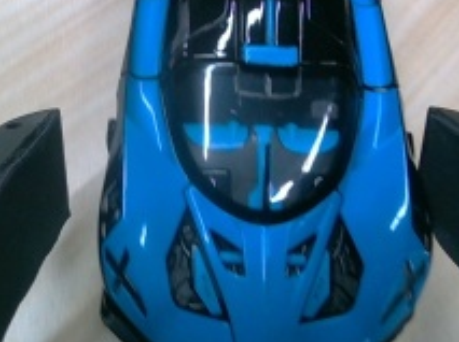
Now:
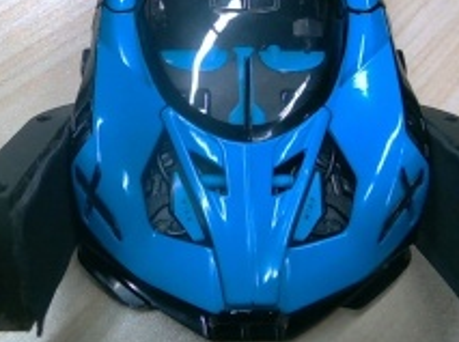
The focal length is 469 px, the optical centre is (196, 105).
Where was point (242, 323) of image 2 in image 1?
out of view
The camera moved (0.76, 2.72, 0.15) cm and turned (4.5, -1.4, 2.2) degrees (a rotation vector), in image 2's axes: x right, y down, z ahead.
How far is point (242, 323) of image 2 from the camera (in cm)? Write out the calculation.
Same point in image 1: out of view, so can't triangulate
Estimated depth ≈ 7.2 cm
